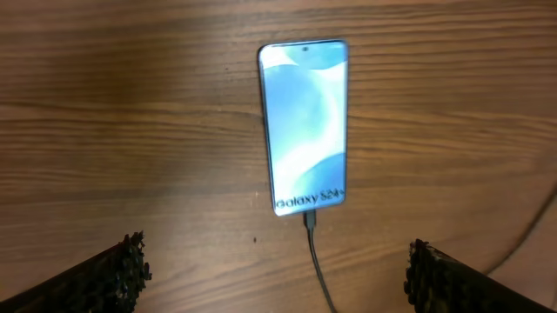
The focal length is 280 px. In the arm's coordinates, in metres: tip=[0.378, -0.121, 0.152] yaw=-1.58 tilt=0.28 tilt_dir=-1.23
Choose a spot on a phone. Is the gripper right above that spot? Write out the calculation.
Phone: pixel (302, 66)
Spot straight below the gripper: (227, 130)
Error right in the picture ~ 0.063 m
Error up in the picture ~ 0.054 m
Picture right, in the arm's axes = (cos(yaw), sin(yaw)) = (cos(-1.58), sin(-1.58)) = (-0.009, -1.000)
Picture up, in the arm's axes = (-sin(yaw), cos(yaw)) = (1.000, -0.009)
Move = error right * picture right + error up * picture up = 0.063 * (-0.009, -1.000) + 0.054 * (1.000, -0.009) = (0.053, -0.063) m
New position = tip + move = (0.378, -0.121) + (0.053, -0.063) = (0.431, -0.184) m
Distance to move = sqrt(0.053**2 + (-0.063)**2) = 0.082 m
Lined up (within 0.02 m)? 0.082 >= 0.02, so no
